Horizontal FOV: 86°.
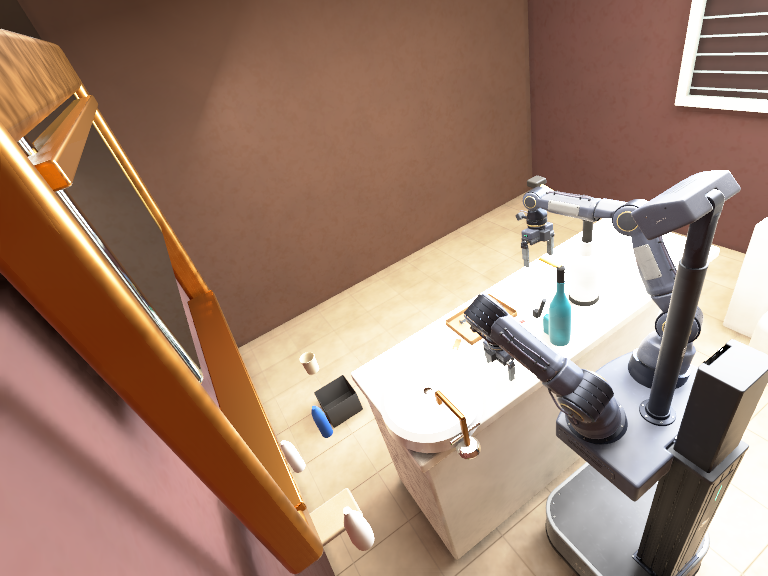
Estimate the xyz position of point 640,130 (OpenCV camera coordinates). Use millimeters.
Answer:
(1975, -1213, 3190)

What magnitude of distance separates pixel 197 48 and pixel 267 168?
81.4 centimetres

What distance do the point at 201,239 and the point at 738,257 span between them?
3843 millimetres

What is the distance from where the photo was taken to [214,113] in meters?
2.681

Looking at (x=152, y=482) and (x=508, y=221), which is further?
(x=508, y=221)

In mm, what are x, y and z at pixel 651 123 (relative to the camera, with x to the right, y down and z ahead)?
(1998, -1229, 3096)

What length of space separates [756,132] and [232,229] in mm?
3511

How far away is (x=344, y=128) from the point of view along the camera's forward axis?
315.4 centimetres

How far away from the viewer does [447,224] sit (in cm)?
408.3

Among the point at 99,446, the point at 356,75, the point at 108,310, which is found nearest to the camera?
the point at 108,310

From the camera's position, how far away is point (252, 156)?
290.8cm

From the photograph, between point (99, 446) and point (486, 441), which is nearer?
point (99, 446)

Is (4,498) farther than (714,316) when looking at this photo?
No

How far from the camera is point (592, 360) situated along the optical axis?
1706 mm

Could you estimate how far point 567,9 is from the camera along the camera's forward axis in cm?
322.6

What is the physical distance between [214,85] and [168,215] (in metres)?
0.897

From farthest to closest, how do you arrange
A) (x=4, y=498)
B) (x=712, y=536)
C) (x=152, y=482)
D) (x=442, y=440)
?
(x=712, y=536)
(x=442, y=440)
(x=152, y=482)
(x=4, y=498)

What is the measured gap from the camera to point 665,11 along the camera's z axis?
268.6 centimetres

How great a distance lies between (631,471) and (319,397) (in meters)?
1.960

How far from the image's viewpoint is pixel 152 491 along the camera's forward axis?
2.104ft

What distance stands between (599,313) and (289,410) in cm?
203.4

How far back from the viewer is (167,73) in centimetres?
247.1

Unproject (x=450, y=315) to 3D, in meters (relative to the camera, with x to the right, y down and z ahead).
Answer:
(0.305, 0.126, 1.898)
